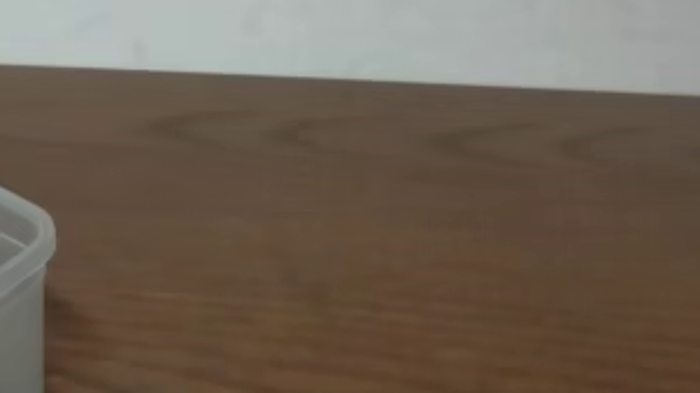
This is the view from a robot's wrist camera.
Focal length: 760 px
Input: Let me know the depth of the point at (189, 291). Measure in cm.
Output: The camera is 36.9 cm from the point at (189, 291).
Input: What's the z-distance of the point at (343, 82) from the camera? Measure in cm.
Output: The depth is 62.1 cm.
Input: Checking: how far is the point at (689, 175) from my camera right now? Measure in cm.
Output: Roughly 55.3 cm from the viewpoint.
